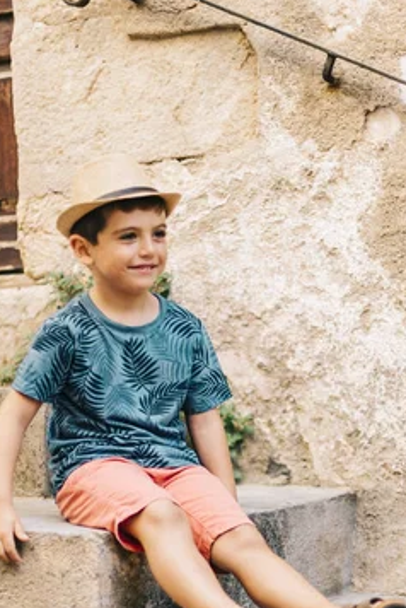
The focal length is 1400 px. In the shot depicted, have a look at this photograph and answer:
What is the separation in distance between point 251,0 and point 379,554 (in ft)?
5.10

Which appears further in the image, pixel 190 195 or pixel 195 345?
pixel 190 195

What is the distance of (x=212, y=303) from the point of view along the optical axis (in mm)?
3968

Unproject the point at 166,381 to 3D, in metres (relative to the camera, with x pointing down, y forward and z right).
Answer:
(0.18, 3.18, -0.08)

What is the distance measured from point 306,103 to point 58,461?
1.30m

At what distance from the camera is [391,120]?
12.3ft

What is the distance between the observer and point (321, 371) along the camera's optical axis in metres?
3.80

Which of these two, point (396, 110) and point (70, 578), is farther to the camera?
point (396, 110)

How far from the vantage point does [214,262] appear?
397 cm

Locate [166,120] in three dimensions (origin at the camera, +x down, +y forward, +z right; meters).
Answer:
(-0.53, 4.08, -0.11)

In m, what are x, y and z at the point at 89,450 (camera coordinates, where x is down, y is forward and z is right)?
(0.32, 3.08, -0.25)

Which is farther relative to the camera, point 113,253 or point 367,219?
point 367,219

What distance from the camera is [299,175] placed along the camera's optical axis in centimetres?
386

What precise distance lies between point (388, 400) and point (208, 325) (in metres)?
0.57

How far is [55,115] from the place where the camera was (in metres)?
4.23

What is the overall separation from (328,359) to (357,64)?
0.78 m

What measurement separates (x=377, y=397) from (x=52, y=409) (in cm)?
91

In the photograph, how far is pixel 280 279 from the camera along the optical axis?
3875 mm

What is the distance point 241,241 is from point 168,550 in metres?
1.36

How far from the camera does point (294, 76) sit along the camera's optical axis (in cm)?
387

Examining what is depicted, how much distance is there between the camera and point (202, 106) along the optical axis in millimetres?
4023
